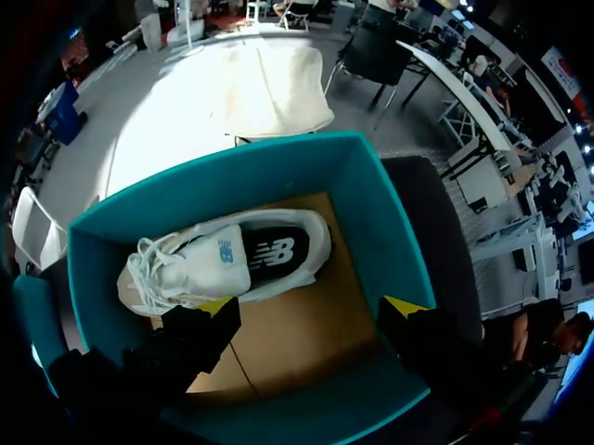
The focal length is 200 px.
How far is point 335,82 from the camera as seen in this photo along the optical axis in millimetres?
1604

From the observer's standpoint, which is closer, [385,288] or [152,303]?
[152,303]

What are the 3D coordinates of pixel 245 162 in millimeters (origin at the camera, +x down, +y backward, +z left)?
(-61, -170, 61)

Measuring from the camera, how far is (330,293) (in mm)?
269

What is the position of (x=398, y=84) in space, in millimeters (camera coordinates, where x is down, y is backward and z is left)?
(-1896, -1875, -1169)

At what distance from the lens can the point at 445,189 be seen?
394 mm

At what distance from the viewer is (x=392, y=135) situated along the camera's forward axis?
1504 millimetres

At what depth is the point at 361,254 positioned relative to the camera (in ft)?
0.847

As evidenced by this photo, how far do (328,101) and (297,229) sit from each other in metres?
1.686

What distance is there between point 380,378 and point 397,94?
2607 millimetres

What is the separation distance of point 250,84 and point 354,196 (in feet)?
3.014

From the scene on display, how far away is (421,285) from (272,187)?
0.204 m

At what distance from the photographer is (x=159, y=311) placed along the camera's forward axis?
0.523 feet

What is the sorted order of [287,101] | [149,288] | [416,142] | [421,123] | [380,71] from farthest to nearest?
[421,123]
[416,142]
[380,71]
[287,101]
[149,288]

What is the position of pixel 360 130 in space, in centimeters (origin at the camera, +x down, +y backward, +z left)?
(-80.9, -143.8, -41.6)

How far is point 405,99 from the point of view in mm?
1777

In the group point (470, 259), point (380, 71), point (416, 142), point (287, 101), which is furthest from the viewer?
point (416, 142)

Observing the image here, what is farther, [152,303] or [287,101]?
[287,101]

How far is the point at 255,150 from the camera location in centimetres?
15.9

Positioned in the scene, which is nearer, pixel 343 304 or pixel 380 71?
pixel 343 304

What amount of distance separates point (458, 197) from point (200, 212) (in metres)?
2.071

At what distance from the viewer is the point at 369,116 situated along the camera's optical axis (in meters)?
1.519

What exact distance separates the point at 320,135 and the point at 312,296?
0.205 metres
